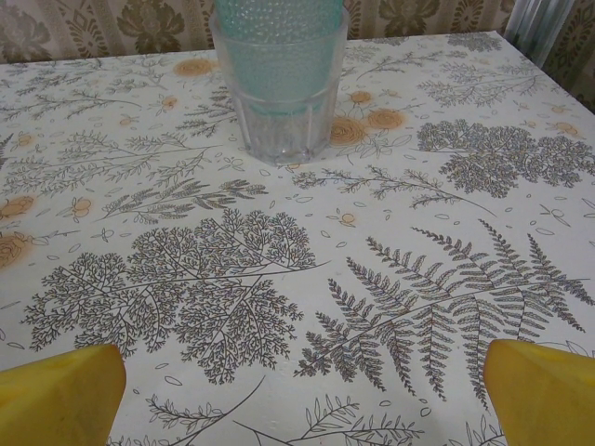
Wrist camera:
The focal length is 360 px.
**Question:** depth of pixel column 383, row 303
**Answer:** From where the picture was taken, pixel column 383, row 303 is about 188mm away.

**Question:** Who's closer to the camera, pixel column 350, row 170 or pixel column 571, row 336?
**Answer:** Of pixel column 350, row 170 and pixel column 571, row 336, nearest the camera position is pixel column 571, row 336.

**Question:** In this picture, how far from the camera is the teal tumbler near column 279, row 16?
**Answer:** The depth at the teal tumbler near column 279, row 16 is 182mm.

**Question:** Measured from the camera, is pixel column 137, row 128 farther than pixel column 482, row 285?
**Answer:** Yes

